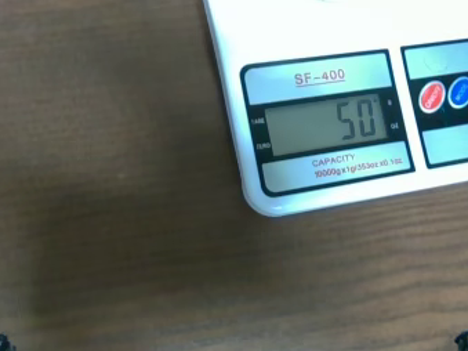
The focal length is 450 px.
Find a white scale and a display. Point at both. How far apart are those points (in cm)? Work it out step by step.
White scale: pixel (390, 90), depth: about 19.4 cm
Display: pixel (340, 122), depth: about 18.9 cm
Offset in the image plane: about 2.7 cm
Depth offset = 19.4 - 18.9 = 0.5 cm
Total distance = sqrt(offset in the image plane^2 + depth offset^2) = sqrt(2.7^2 + 0.5^2) = 2.7 cm
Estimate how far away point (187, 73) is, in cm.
20.3
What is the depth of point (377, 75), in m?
0.194
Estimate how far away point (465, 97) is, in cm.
19.9
